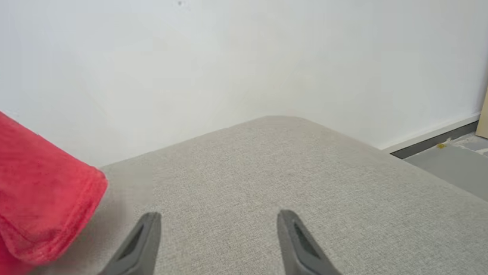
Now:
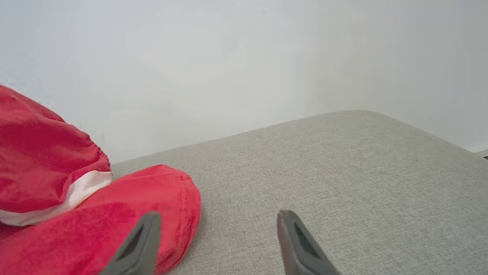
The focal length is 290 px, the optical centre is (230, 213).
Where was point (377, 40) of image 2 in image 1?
[294, 48]
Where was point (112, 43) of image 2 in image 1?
[27, 63]
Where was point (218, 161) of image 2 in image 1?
[141, 177]
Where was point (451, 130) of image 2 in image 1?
[372, 126]
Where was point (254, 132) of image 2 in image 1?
[181, 144]
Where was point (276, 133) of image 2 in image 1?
[200, 144]
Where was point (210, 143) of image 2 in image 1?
[136, 158]
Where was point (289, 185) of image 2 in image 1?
[205, 195]
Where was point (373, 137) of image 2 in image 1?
[287, 141]
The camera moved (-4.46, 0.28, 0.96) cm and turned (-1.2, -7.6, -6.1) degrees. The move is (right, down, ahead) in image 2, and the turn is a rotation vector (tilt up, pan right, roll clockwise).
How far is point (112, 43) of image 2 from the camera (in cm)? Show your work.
Match in image 1: (27, 63)
Lens distortion: too large to triangulate
Estimated depth ≈ 53.5 cm
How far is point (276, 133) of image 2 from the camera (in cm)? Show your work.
Match in image 1: (200, 144)
Lens distortion: small
With the camera's turn undone = (200, 144) rotated by (1.2, 7.6, 6.1) degrees = (246, 137)
Parallax in x = 246 - 276 = -30 px
Pixels from centre = 246 - 230 = 16 px
Depth = (focal length * move right - pixels from centre * move ahead) / parallax = (290 * (-4.46) - 16 * 0.96) / (-30) = (-1293.4 - 15.36) / (-30) = -1308.76 / (-30) = 43.6 cm
